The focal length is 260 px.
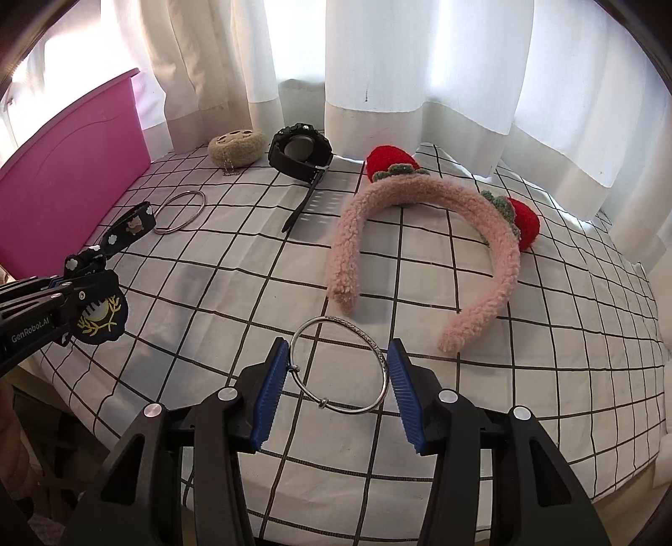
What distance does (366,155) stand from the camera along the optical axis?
0.273 meters

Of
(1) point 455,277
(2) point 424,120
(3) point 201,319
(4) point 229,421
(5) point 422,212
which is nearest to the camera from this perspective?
(4) point 229,421

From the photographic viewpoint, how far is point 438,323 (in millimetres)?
169

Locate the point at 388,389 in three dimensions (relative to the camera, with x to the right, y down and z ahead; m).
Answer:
(0.031, 0.062, 0.146)

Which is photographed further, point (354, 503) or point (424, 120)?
point (424, 120)

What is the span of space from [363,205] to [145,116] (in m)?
0.419

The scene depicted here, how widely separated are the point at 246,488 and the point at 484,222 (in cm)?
26.1

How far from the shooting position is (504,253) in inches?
6.54

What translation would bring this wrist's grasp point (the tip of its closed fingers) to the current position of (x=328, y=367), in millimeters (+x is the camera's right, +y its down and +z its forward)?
(-6, 13, 25)

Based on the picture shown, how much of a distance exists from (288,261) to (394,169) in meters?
0.127

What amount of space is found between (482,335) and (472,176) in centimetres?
22.3

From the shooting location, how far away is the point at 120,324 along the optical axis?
0.429ft

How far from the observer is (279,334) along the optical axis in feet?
0.543

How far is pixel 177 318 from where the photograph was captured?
0.171 meters

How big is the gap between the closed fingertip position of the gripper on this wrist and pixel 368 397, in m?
0.037

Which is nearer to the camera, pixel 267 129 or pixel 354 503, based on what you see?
pixel 354 503

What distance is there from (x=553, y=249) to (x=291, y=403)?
29.7 centimetres

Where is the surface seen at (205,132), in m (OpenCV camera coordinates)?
(-0.219, -0.256, 0.333)

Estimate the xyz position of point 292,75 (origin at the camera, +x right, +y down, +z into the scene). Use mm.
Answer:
(-64, -306, 279)

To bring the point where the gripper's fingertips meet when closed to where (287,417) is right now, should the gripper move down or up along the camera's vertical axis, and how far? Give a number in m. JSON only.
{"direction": "down", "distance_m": 0.040}

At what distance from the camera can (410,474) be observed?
0.113 m

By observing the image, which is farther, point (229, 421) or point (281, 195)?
point (281, 195)

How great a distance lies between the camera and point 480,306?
0.145 metres

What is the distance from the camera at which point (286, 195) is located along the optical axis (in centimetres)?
24.5

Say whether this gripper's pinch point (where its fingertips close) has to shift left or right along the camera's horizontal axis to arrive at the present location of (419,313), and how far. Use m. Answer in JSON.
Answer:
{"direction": "right", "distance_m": 0.056}

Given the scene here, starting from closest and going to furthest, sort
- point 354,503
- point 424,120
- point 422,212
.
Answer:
point 354,503, point 422,212, point 424,120

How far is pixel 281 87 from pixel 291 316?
34.4 cm
